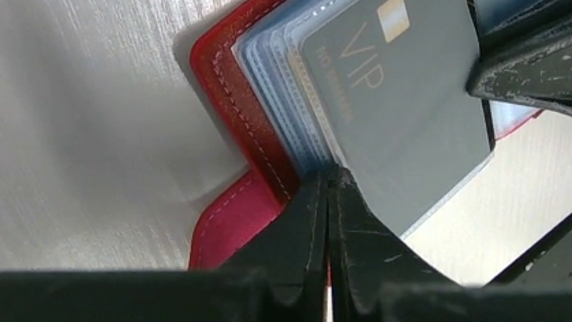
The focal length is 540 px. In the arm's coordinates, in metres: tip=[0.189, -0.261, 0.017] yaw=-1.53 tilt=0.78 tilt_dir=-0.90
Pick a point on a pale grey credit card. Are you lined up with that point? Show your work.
Pale grey credit card: at (389, 63)
Going straight down, the gripper lands at: (311, 169)
Gap right in the image ≈ 0.016 m
Gap up in the image ≈ 0.033 m
Image right, in the arm's axes = (cos(yaw), sin(yaw)) = (cos(-1.53), sin(-1.53)) = (0.041, -0.999)
Image up, in the arm's axes = (-sin(yaw), cos(yaw)) = (0.999, 0.041)
Move = gap right · image right + gap up · image up = 0.016 · (0.041, -0.999) + 0.033 · (0.999, 0.041) = (0.034, -0.015) m
New position = tip + move = (0.189, -0.261) + (0.034, -0.015) = (0.223, -0.276) m
Length of the move = √(0.034² + (-0.015)²) = 0.037 m
Lined up (within 0.02 m)? 0.037 ≥ 0.02, so no
